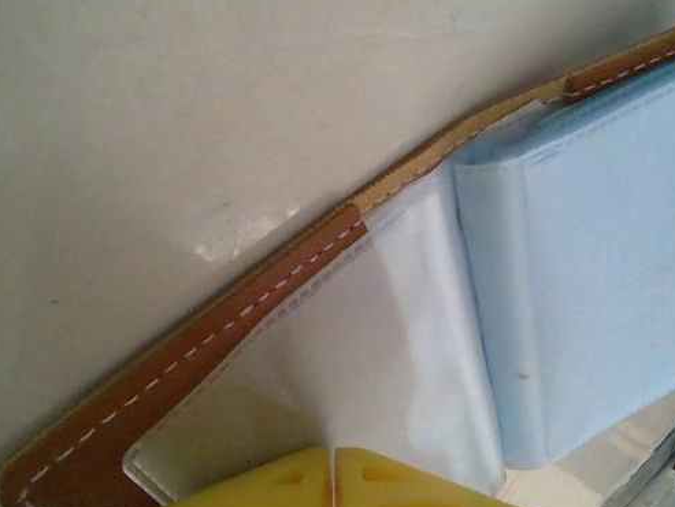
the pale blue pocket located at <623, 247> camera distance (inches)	4.0
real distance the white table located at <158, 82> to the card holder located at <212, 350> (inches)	1.3
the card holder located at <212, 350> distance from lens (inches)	2.8
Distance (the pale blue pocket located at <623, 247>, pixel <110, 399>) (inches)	3.6
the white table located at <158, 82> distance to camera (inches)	2.3
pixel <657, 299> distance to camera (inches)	4.5
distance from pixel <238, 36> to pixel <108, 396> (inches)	1.8
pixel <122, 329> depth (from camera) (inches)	2.5
